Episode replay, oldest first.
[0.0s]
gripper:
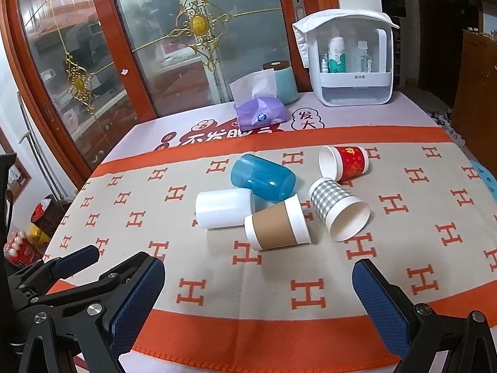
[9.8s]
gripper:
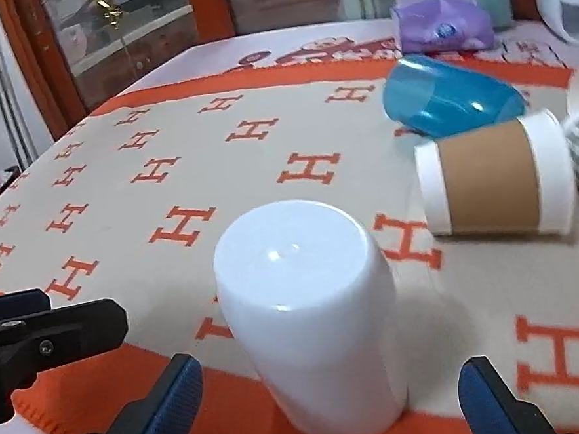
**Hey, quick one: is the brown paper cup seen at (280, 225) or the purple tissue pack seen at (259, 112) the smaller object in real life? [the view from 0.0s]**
brown paper cup

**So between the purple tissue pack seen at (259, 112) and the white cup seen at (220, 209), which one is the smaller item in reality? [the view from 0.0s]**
white cup

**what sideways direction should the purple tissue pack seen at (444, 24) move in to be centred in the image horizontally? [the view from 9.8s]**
left

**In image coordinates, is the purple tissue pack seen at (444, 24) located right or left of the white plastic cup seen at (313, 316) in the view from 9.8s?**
right

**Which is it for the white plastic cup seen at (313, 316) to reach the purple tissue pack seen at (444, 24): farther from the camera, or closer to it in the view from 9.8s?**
farther

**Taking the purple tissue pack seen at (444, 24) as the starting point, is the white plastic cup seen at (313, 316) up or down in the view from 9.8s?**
down

